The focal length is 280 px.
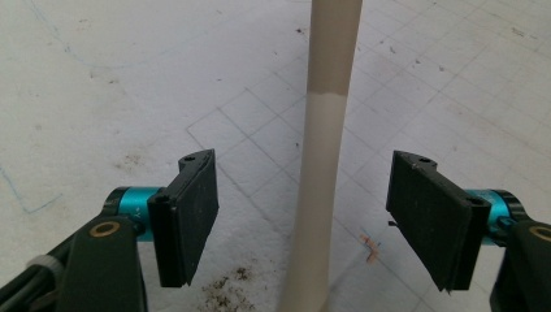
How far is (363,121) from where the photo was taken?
0.143 metres

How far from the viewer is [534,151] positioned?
0.136m

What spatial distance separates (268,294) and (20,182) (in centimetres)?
11.5

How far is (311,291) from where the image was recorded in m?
0.100

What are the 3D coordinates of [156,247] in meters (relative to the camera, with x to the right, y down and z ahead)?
(-0.029, 0.022, 0.068)

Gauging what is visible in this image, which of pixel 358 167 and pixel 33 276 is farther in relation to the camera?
pixel 358 167

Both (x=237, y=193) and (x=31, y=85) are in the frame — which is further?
(x=31, y=85)

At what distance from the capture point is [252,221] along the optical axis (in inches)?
4.48

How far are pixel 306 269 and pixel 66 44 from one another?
18.7 cm

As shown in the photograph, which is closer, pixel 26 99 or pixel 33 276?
pixel 33 276

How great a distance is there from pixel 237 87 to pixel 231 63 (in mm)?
21

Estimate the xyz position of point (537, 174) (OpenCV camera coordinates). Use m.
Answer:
(0.120, 0.009, 0.129)

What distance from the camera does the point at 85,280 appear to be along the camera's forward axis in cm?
4.9

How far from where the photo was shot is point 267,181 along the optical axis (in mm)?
124

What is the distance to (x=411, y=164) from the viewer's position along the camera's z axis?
85mm

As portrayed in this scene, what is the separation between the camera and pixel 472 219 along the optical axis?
6.1 centimetres

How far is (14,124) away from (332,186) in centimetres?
15.5

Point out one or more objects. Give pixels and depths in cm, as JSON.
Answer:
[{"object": "handle", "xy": [325, 189], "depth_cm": 12.2}]
